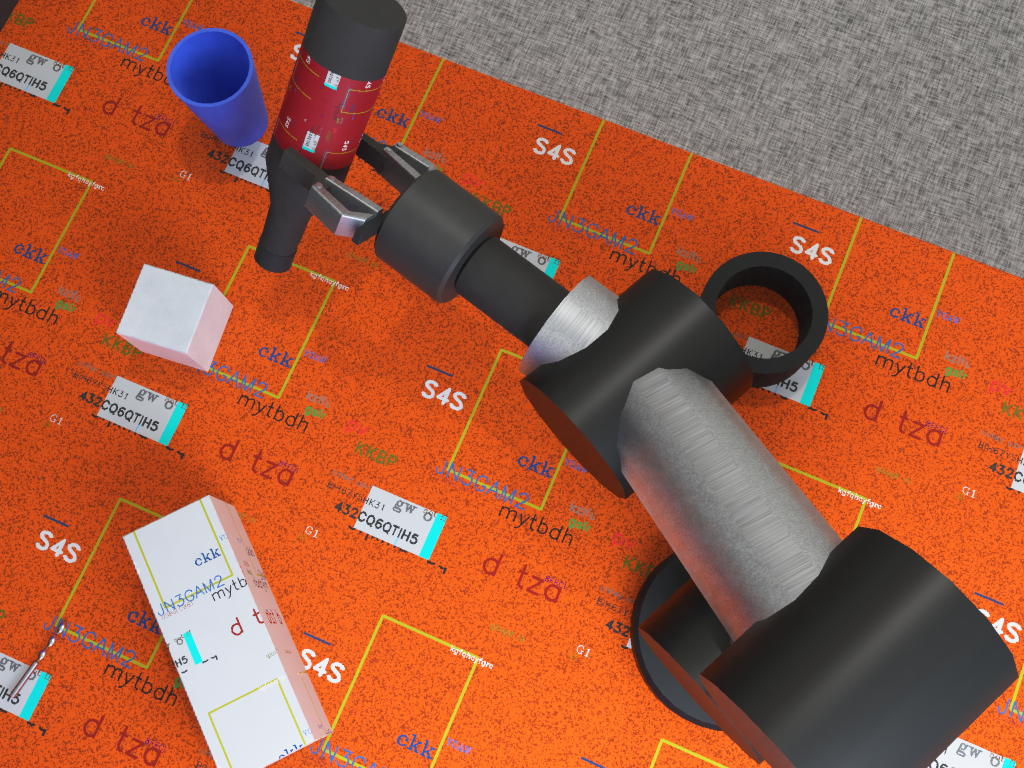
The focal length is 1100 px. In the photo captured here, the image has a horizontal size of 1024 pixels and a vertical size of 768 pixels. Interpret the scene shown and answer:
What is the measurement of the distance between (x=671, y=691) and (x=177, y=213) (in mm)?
569

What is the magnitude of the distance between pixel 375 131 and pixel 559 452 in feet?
1.07

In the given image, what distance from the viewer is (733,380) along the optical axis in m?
0.73

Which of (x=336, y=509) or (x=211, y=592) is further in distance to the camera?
(x=336, y=509)

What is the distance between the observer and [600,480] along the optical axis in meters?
0.78

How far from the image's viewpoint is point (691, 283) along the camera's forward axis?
924mm

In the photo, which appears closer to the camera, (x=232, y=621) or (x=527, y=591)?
(x=232, y=621)

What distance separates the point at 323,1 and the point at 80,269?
1.211 feet

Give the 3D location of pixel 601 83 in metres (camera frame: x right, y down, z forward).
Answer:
(0.138, -0.465, 1.701)

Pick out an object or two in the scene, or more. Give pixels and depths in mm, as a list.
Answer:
- bottle [326, 109]: 748 mm
- cube [175, 317]: 865 mm

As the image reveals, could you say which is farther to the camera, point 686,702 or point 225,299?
point 225,299

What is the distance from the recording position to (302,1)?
68.76 inches

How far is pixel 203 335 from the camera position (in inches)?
34.73

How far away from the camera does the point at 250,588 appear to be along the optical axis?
0.81 meters

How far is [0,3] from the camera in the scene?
3.213ft

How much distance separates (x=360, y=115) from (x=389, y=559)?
346 millimetres

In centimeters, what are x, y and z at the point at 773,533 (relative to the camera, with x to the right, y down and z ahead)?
(14.3, 8.2, 60.2)

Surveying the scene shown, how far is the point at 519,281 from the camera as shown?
752 mm
